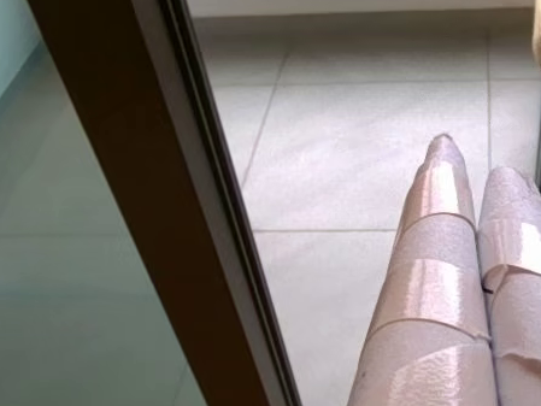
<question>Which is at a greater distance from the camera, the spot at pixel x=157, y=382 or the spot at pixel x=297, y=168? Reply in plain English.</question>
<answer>The spot at pixel x=297, y=168.</answer>
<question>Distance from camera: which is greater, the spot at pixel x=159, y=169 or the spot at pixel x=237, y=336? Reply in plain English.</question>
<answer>The spot at pixel x=237, y=336 is the more distant one.</answer>
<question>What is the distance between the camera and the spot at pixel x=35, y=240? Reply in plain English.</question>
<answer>84.1 centimetres.</answer>
